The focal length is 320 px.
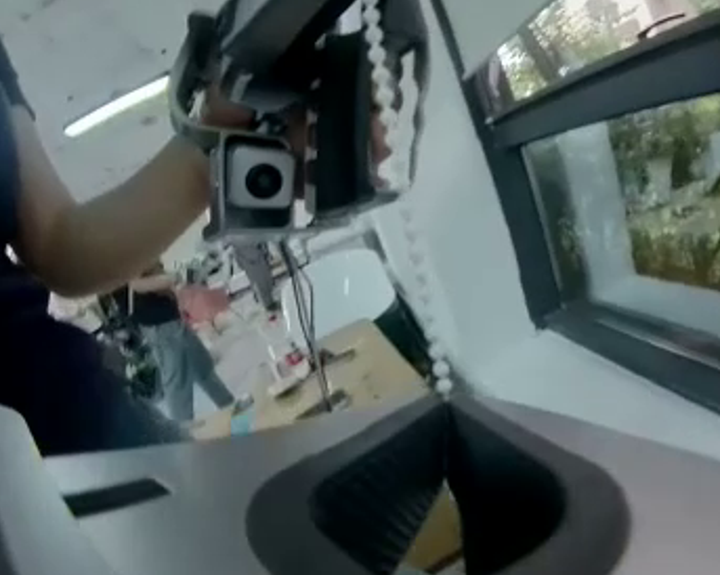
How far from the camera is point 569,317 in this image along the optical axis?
80.2 centimetres

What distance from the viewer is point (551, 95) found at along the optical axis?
46.3 cm

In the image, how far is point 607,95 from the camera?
34.6 cm

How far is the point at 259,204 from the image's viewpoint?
0.154 metres

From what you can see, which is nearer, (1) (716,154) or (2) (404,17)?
(2) (404,17)

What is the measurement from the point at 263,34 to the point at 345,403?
2.729 ft

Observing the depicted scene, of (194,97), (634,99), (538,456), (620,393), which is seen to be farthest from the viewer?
(620,393)

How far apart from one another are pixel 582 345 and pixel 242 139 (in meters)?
0.875

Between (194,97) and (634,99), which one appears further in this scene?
(634,99)

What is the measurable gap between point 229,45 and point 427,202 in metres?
0.705

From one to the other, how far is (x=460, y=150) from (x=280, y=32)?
0.744 m

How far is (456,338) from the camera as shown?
2.811 feet

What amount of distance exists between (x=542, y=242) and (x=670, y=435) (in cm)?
60.0

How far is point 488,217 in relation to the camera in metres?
0.773

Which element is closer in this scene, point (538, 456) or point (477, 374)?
point (538, 456)

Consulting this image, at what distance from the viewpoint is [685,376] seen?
0.425m

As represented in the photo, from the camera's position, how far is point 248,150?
0.145 metres

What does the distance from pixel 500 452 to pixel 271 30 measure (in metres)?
0.153

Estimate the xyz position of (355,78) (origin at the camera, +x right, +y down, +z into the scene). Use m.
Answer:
(-0.006, -0.095, 0.129)

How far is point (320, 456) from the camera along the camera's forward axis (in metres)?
0.074

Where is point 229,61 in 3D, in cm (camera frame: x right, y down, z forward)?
(-5.8, -8.7, 11.0)

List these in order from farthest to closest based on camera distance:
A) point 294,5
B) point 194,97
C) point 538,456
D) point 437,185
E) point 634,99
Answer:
point 437,185
point 634,99
point 194,97
point 294,5
point 538,456

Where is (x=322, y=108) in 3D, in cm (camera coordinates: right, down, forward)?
(-2.3, -8.8, 14.7)
